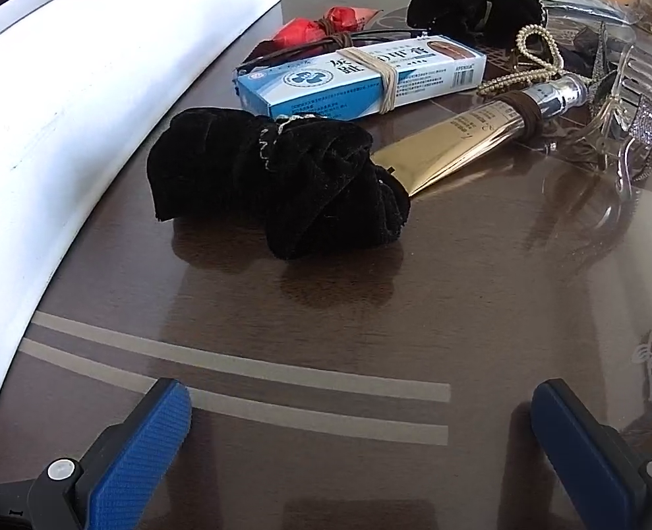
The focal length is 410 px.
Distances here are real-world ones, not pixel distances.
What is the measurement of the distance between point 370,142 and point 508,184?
0.243 feet

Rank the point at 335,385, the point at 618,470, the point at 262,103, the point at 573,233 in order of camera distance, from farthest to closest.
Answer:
the point at 262,103, the point at 573,233, the point at 335,385, the point at 618,470

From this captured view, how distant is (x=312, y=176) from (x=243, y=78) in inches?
3.94

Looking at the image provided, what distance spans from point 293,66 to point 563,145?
0.153 metres

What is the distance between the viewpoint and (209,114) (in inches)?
5.69

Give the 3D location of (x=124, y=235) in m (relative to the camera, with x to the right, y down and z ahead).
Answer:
(-0.091, -0.013, 0.167)

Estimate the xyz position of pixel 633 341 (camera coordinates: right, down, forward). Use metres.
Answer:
(0.113, 0.029, 0.117)

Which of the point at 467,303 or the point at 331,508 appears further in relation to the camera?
the point at 467,303

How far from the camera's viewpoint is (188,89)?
9.80 inches

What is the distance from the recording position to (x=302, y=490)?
10.0 cm

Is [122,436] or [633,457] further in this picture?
[122,436]

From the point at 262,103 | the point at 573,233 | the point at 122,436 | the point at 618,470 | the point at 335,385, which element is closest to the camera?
the point at 618,470

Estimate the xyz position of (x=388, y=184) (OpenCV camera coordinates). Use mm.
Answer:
(22, -28, 139)

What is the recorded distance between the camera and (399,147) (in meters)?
0.181

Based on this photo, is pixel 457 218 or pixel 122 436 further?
pixel 457 218

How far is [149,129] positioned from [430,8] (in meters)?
0.211

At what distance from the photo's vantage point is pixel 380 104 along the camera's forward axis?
0.655 ft

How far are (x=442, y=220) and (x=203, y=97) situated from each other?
17.5cm

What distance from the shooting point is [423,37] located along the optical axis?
0.229m

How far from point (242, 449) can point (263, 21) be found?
0.361 meters

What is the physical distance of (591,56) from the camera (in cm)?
21.6

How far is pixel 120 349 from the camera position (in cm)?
13.2

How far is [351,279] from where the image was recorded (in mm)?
144
